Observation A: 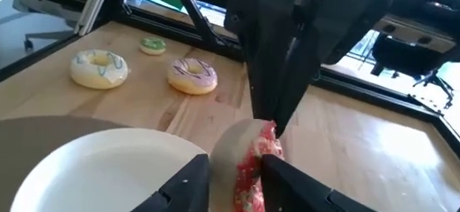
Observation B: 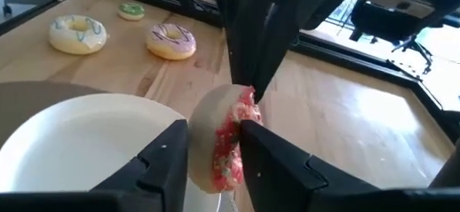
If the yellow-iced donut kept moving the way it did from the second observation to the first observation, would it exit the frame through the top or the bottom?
The bottom.
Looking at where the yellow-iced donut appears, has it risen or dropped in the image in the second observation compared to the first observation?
Risen.
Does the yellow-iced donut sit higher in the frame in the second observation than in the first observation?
Yes.
